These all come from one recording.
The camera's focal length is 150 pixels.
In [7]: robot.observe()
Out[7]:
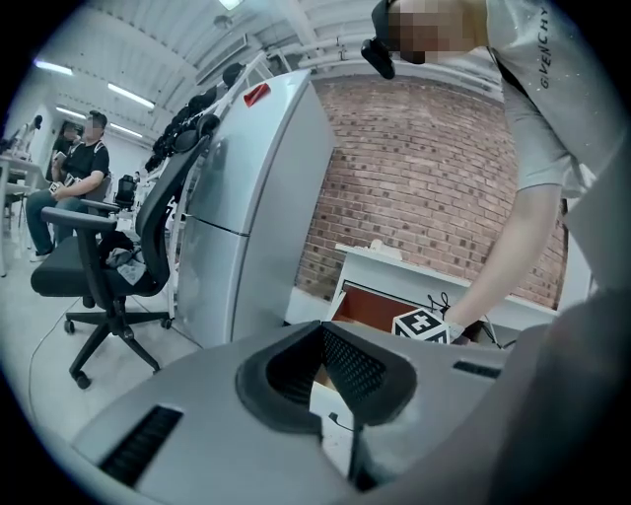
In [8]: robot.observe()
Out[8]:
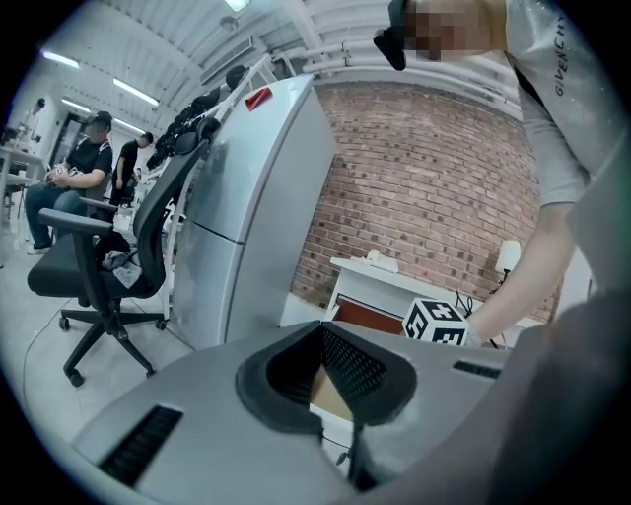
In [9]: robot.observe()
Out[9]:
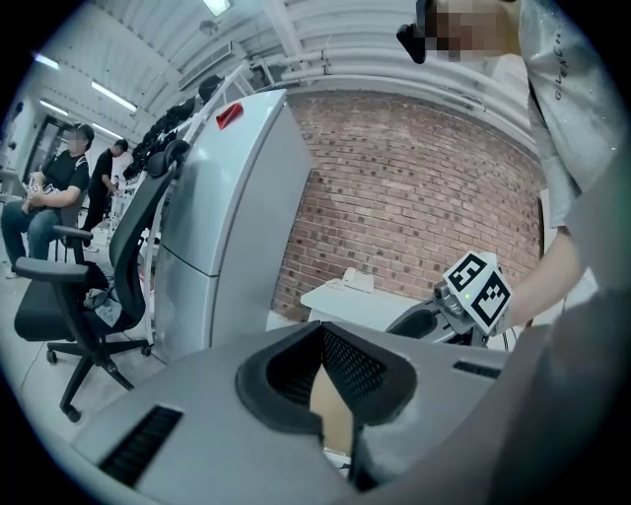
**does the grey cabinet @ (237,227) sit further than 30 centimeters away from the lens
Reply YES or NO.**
YES

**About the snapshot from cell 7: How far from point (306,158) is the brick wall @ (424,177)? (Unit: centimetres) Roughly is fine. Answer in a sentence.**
A string stretched from the brick wall @ (424,177) to point (306,158) would measure 75 centimeters.

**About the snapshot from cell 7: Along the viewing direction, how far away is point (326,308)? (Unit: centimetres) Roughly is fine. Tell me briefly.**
Point (326,308) appears at a camera distance of 97 centimeters.

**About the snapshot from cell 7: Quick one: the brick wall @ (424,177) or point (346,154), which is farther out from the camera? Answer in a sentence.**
Between the brick wall @ (424,177) and point (346,154), the one that lies farther from the camera is point (346,154).

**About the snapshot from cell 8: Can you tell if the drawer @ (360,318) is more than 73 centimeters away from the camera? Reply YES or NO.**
NO

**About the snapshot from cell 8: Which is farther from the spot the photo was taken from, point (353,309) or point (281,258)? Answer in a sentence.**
Out of point (353,309) and point (281,258), the one further from the camera is point (281,258).

